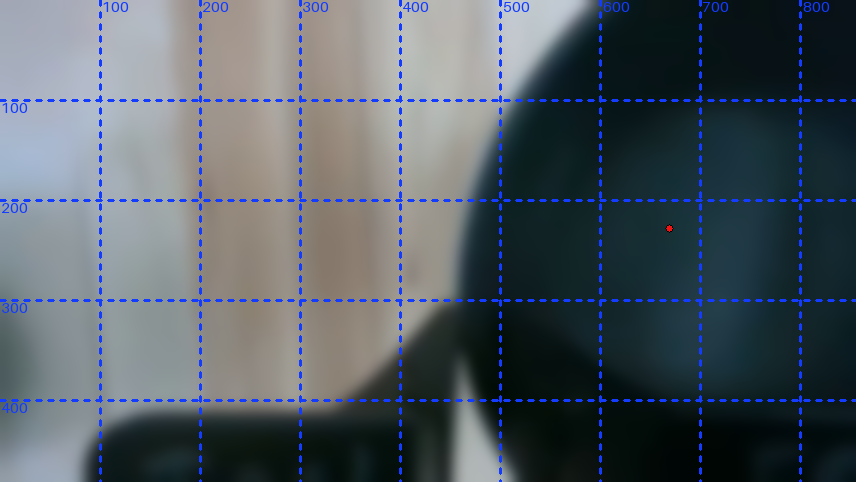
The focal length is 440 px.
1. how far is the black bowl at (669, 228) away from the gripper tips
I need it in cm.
6.1
